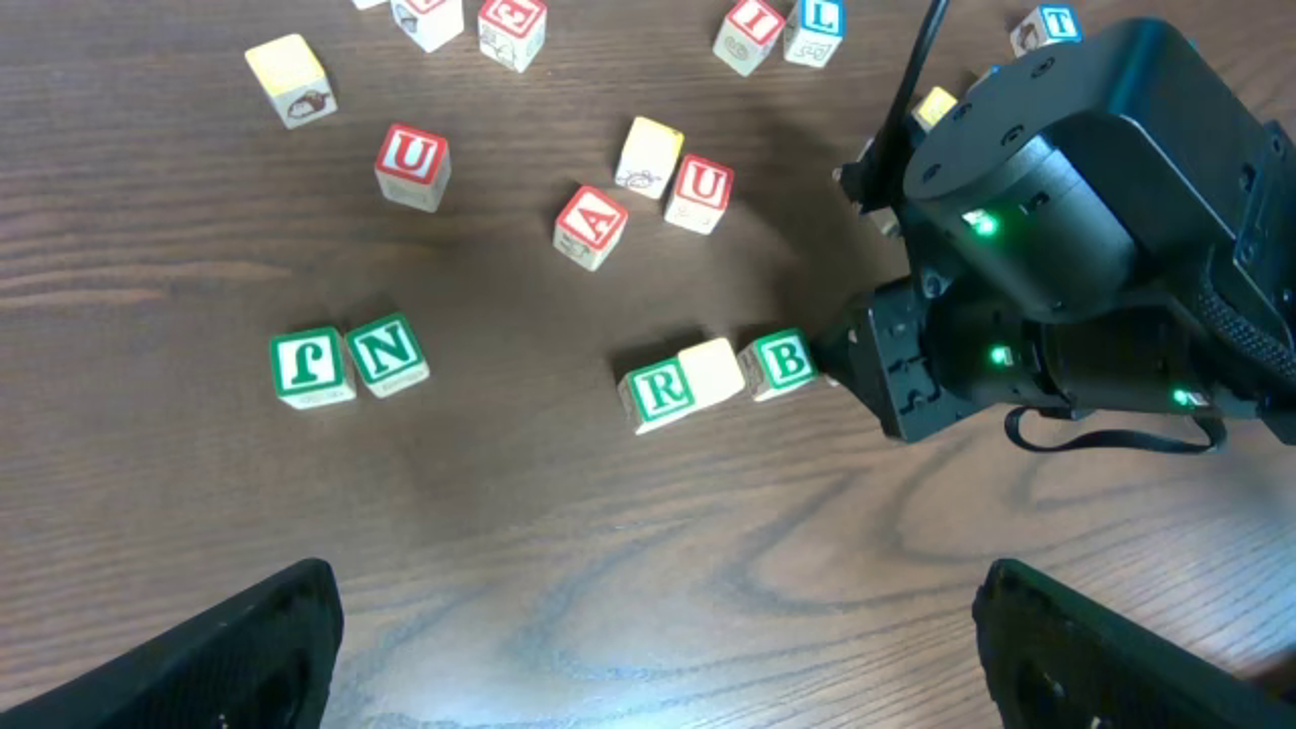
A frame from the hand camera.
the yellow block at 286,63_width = 3.0 cm.
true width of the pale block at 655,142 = 3.0 cm.
